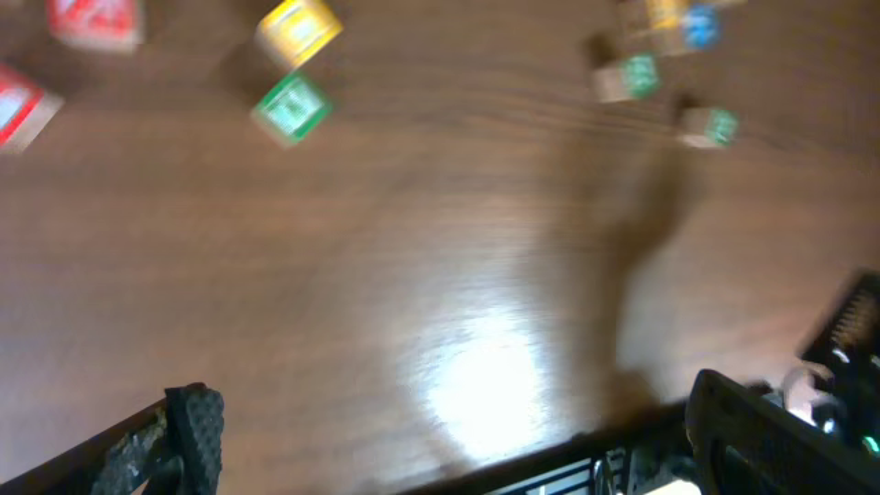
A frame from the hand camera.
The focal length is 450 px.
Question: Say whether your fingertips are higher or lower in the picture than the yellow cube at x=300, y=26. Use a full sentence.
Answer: The fingertips are lower in the picture.

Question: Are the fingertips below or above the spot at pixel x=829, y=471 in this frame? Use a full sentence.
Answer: The fingertips appear above the spot at pixel x=829, y=471 in the frame.

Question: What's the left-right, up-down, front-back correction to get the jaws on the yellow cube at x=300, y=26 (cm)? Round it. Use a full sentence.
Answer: The arm brings its fingertips to the yellow cube at x=300, y=26 by translating the gripper 8 cm left, 7 cm up and 22 cm forward.

